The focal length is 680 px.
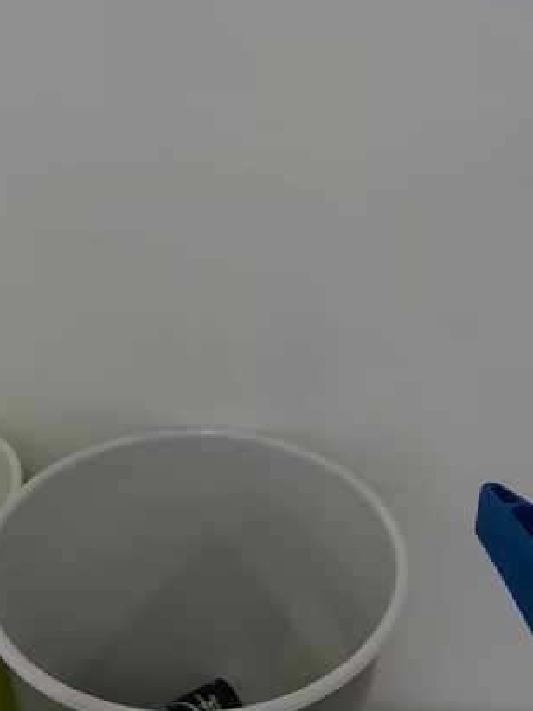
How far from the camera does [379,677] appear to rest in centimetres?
51.9

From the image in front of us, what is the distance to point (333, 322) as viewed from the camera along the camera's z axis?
0.399 meters

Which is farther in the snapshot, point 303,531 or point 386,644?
point 386,644

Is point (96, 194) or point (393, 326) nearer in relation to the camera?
point (96, 194)

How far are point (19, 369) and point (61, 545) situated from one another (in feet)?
0.376

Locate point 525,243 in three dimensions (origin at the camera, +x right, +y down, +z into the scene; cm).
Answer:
(13.9, -6.1, 37.3)

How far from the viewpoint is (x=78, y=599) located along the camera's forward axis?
396 mm

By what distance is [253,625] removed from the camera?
45.9 centimetres

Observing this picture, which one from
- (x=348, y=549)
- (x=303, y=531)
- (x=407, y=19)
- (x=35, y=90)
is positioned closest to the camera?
(x=407, y=19)

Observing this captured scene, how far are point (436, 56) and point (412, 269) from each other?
0.111m

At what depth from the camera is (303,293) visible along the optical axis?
39.2 cm

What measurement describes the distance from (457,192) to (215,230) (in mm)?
132

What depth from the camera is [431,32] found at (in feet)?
1.090

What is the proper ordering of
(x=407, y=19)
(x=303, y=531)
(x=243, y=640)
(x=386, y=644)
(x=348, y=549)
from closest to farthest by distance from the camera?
(x=407, y=19), (x=348, y=549), (x=303, y=531), (x=243, y=640), (x=386, y=644)

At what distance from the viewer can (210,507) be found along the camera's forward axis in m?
0.436

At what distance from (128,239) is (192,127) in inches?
2.90

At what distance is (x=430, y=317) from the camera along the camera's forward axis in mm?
394

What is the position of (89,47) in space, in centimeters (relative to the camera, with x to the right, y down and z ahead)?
(-9.3, -16.1, 34.2)

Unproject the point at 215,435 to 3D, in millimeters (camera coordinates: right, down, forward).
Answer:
(-33, 50, 432)

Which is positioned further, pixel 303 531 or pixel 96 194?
pixel 303 531

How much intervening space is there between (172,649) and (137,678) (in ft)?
0.093

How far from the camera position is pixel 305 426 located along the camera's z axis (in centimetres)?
43.0

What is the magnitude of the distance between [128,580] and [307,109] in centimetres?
30.0
